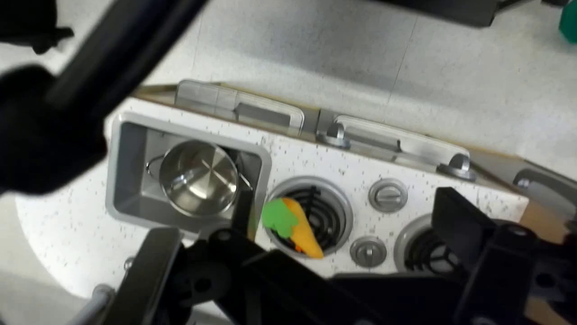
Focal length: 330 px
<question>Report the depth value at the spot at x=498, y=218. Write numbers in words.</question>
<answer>forty-six centimetres</answer>
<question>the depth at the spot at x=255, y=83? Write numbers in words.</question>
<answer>one hundred six centimetres</answer>
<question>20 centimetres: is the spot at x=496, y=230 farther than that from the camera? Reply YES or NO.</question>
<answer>NO</answer>
